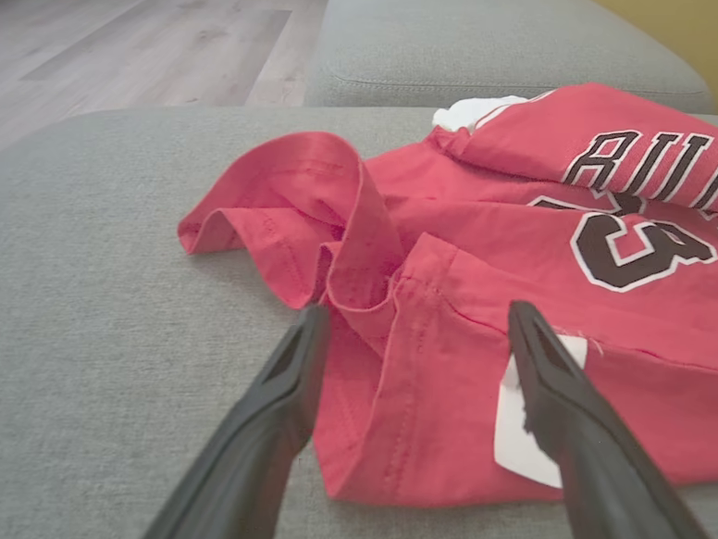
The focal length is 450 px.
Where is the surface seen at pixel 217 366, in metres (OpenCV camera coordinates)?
(-0.055, 0.039, 0.187)

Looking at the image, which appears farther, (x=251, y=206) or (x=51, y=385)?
(x=251, y=206)

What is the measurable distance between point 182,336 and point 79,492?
6.5 cm

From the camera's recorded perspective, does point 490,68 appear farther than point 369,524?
Yes

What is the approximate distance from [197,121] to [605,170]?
0.306 meters

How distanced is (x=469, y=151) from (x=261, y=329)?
0.160 meters

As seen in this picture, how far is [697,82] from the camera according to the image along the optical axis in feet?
1.869

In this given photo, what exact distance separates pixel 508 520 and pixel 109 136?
0.371 meters

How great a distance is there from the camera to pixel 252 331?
0.650ft

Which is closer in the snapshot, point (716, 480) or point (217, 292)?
point (716, 480)

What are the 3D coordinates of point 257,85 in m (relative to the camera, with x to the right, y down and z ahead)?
(-0.303, -0.559, 1.430)

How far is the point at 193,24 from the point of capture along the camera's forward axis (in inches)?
77.55

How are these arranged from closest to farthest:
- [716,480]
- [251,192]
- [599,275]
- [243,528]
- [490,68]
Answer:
1. [243,528]
2. [716,480]
3. [599,275]
4. [251,192]
5. [490,68]

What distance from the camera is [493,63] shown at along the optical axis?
1.828 ft

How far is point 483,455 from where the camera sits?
0.144m

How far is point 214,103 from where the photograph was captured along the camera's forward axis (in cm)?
133.4

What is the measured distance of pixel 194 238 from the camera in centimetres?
23.3

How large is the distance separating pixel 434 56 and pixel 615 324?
0.491 meters

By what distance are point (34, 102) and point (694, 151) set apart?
1.640 m

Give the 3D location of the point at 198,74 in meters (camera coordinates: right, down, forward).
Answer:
(-0.506, -0.622, 1.518)

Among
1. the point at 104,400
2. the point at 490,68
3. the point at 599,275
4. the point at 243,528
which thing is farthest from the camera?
the point at 490,68

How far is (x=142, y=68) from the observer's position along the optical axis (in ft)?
5.137

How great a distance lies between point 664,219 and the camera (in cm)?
23.1
